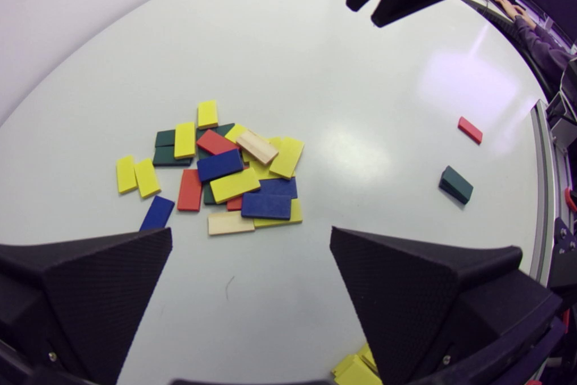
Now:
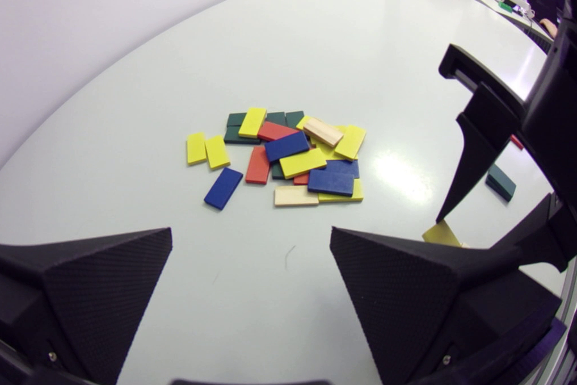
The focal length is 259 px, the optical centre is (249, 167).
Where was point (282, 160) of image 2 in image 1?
[212, 183]
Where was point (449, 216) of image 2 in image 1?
[399, 229]
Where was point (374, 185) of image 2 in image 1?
[314, 203]
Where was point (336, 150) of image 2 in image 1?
[271, 168]
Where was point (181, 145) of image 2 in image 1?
[111, 171]
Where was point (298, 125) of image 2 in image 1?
[231, 139]
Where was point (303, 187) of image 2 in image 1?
[237, 213]
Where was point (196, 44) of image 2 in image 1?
[125, 49]
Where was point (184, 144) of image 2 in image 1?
[114, 170]
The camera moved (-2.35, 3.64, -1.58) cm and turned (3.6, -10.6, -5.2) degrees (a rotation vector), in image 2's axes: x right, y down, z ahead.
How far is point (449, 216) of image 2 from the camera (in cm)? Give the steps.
In image 1: (399, 229)
Lens distortion: too large to triangulate
Depth ≈ 18.8 cm
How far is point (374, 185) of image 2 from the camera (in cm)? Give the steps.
In image 1: (314, 203)
Lens distortion: too large to triangulate
Depth ≈ 22.6 cm
